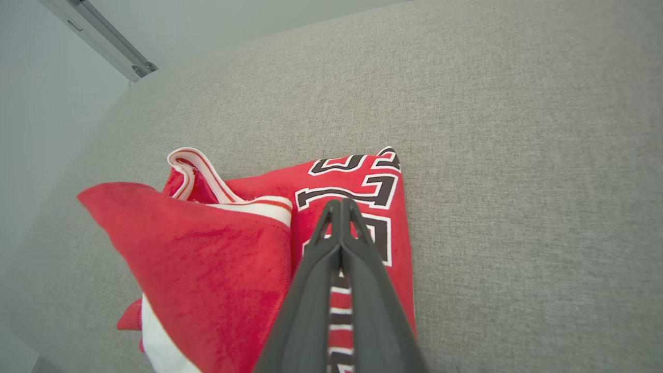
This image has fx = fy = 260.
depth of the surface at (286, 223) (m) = 0.14
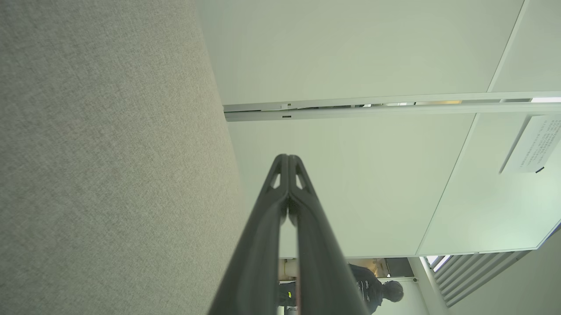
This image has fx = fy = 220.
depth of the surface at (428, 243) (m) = 1.18
